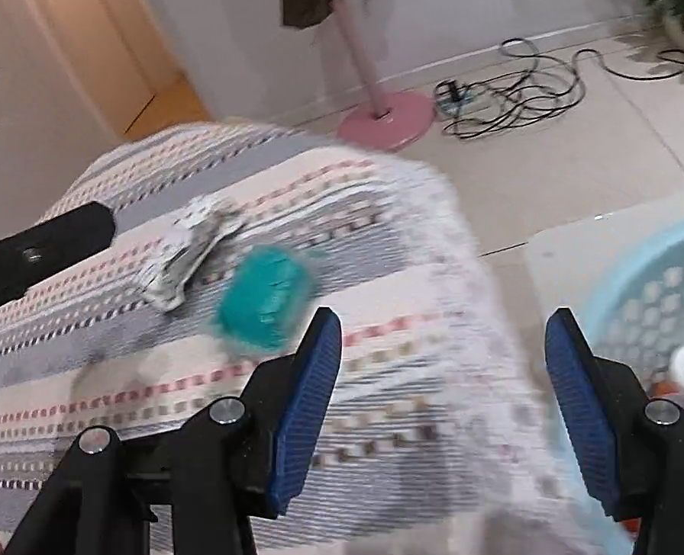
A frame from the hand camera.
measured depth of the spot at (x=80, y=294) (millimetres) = 345
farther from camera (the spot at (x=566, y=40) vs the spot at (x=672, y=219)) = spot at (x=566, y=40)
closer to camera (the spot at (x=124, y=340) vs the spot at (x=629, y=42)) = spot at (x=124, y=340)
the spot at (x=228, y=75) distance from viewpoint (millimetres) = 1712
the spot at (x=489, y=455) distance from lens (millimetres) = 168
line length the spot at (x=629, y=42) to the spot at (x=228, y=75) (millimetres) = 1588
